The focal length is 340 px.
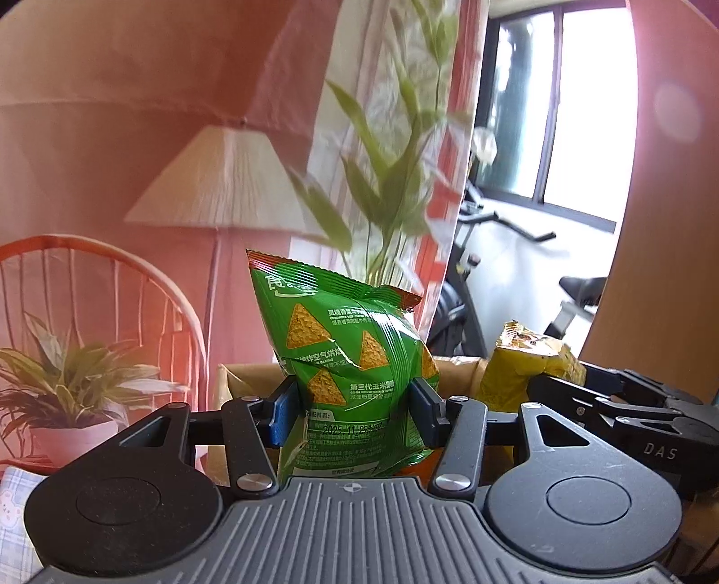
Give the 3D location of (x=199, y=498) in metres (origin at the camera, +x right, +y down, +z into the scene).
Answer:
(-0.030, 0.038, 0.052)

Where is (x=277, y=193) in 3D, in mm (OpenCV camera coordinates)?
(-97, -139, 403)

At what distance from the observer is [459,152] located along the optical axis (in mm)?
602

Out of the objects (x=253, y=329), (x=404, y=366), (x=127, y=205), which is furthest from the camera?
(x=253, y=329)

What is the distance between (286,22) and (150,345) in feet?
1.456

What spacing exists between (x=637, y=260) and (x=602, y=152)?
3.332 feet

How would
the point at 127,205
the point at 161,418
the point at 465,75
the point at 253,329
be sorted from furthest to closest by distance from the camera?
the point at 465,75 > the point at 253,329 > the point at 127,205 > the point at 161,418

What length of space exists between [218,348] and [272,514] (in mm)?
418

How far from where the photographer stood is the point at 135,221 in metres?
0.300

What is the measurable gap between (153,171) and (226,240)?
0.415 feet

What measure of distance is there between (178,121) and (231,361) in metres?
0.326

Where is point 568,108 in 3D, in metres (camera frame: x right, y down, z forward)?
(1.039, -0.940, 1.165)

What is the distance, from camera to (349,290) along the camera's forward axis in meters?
0.151

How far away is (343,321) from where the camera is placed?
0.133m

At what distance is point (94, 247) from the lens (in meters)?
0.277

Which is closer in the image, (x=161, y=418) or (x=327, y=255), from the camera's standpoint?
(x=161, y=418)

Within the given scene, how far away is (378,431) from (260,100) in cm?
37.8

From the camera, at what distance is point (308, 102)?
0.375m

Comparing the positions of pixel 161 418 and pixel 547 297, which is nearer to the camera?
pixel 161 418

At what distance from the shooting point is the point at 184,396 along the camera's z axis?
41.8 cm

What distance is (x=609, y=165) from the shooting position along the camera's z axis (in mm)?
1026

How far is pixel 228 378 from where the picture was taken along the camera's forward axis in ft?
0.882

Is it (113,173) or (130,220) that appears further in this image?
(130,220)
